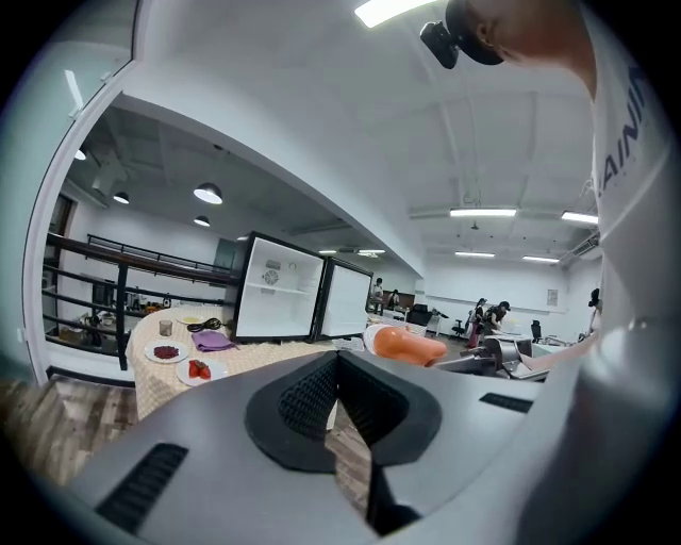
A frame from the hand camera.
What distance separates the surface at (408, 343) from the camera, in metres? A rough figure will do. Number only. 0.21
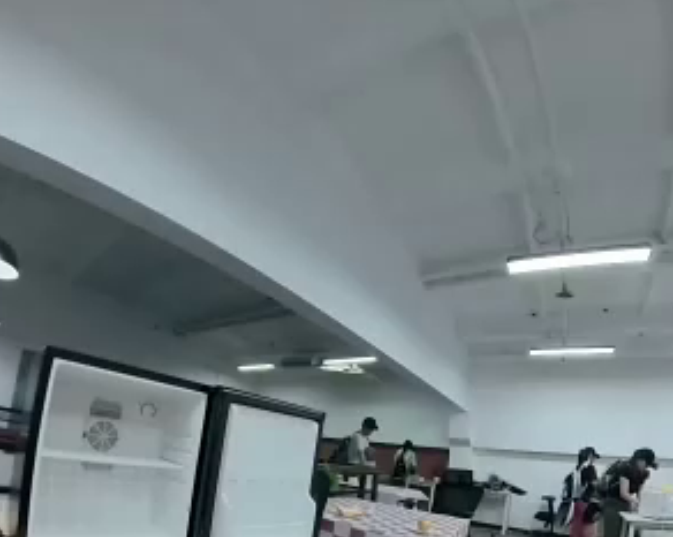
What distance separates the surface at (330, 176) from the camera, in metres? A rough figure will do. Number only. 2.89
